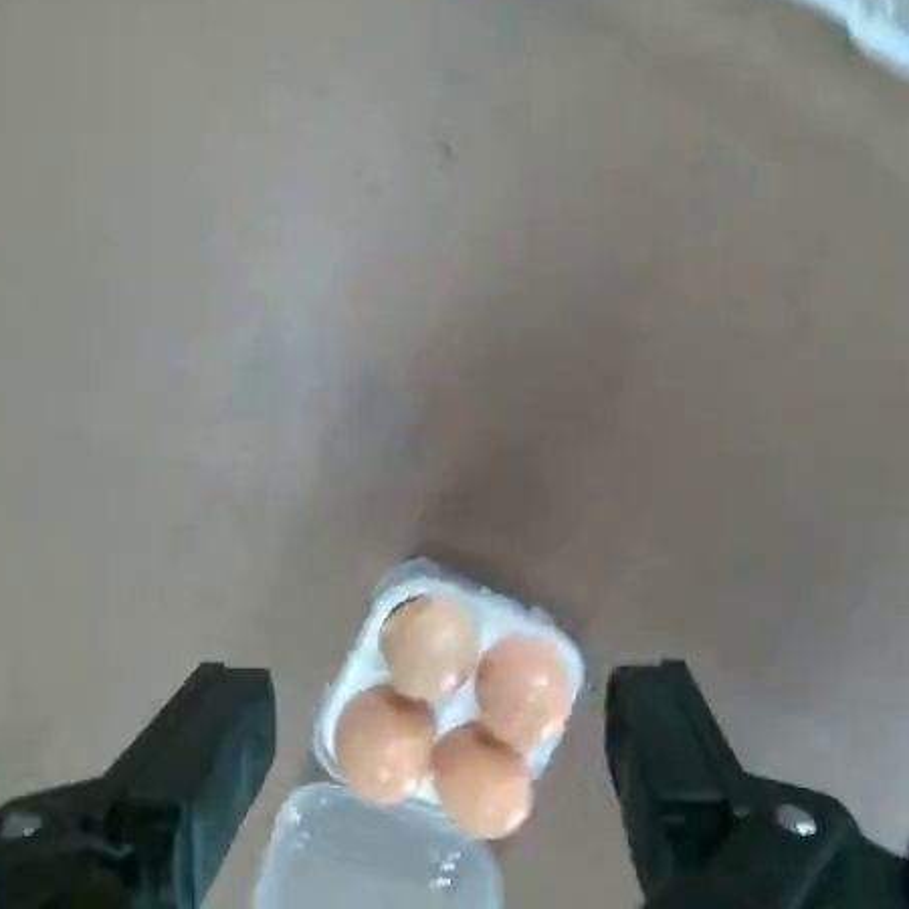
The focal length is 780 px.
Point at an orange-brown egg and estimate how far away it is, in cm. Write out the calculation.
Position in the image: (524, 681)
Opposite edges: (524, 635), (524, 752)
Size in pixels = 752 - 635 = 117 px
True size ~ 5.0 cm
Depth = focal length * true size / size in pixels = 780 * 5.0 / 117 = 33.3 cm
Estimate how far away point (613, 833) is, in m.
0.40
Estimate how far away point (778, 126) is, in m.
0.36
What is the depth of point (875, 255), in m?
0.38
